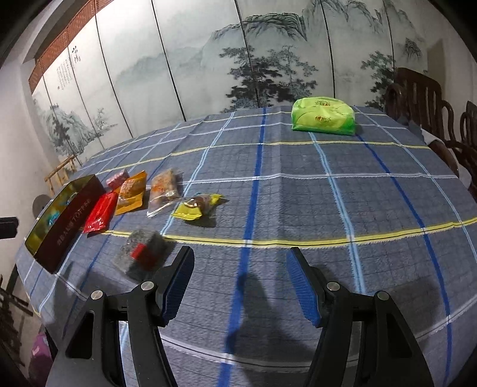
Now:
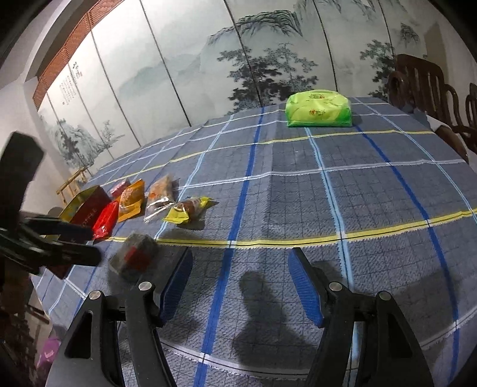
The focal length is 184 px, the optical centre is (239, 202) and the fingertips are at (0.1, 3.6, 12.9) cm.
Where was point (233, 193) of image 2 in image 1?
[243, 192]
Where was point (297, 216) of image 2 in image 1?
[310, 219]
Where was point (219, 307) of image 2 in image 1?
[240, 306]
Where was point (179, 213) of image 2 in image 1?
[191, 210]
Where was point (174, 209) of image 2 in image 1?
[185, 205]
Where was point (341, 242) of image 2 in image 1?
[351, 244]
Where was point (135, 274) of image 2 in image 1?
[141, 273]
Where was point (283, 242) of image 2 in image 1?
[299, 243]
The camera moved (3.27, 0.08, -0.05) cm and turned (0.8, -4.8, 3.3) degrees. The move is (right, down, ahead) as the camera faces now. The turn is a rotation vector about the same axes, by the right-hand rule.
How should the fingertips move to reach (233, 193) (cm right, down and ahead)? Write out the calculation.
Same point in image 1: (243, 192)
Lens distortion: small
Corrected for the turn = (243, 192) rotated by (-0.8, 4.8, -3.3) degrees = (258, 194)
Disparity in x = 258 - 233 = 25 px
Pixels from centre = 258 - 239 = 19 px
Depth = (focal length * move right - pixels from centre * move ahead) / disparity = (184 * 3.27 - 19 * (-0.05)) / 25 = (601.68 - (-0.95)) / 25 = 602.63 / 25 = 24.1 cm
Right of the camera = (x - centre x) * depth / focal length = (233 - 239) * 24.1 / 184 = -0.8 cm
Down from the camera = (y - centre y) * depth / focal length = (193 - 202) * 24.1 / 184 = -1.2 cm
Offset = (right, down, depth) - fingertips = (-0.8, -1.2, 24.1) - (0.1, 3.6, 12.9) = (-0.9, -4.8, 11.2) cm
Between the fingers? no
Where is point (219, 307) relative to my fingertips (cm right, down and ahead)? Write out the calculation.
Same point in image 1: (240, 306)
Lens distortion: too large to triangulate
Depth by eye: about 13.0 cm
Right of the camera: about -1.6 cm
Down from the camera: about 8.4 cm
Offset = (right, down, depth) - fingertips = (-1.6, 8.4, 13.0) - (0.1, 3.6, 12.9) = (-1.7, 4.8, 0.1) cm
Between the fingers? no
